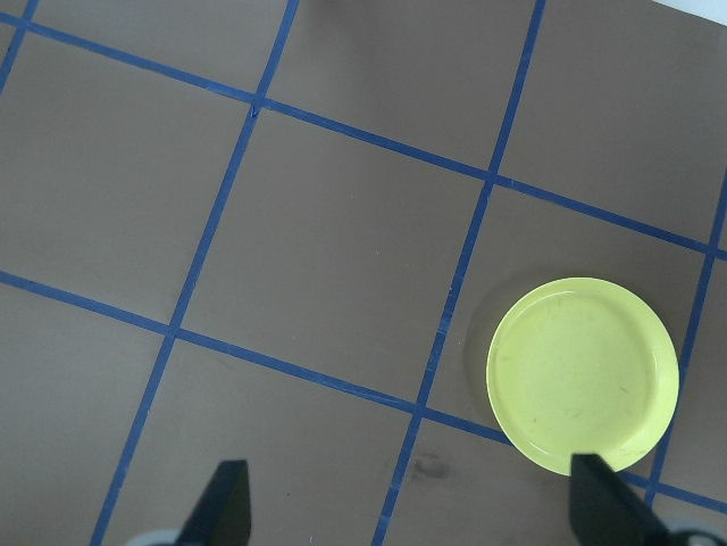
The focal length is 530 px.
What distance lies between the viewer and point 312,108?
0.517 m

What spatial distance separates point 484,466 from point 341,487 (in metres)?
0.136

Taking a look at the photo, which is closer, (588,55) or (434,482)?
(434,482)

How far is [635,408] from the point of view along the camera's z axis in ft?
1.647

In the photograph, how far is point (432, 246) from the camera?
0.511m

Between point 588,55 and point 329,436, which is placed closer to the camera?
point 329,436

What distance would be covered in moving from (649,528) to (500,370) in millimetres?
397

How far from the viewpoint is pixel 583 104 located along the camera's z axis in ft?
1.741

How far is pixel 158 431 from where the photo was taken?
1.588 ft

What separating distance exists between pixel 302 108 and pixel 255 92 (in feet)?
0.161

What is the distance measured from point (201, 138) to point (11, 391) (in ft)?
0.961

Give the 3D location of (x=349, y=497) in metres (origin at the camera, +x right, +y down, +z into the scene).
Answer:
(-0.017, 0.209, 0.487)

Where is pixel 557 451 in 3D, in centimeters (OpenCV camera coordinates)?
(17.8, 16.8, 49.4)

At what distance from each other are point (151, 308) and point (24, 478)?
18.9 centimetres

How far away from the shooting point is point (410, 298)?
0.506 meters

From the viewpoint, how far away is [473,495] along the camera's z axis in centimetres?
49.2

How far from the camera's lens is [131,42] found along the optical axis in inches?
20.23

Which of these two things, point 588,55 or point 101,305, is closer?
point 101,305

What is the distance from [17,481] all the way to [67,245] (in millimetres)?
219

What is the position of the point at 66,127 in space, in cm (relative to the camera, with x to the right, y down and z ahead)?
(-29.0, -13.9, 50.4)

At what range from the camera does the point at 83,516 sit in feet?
1.556
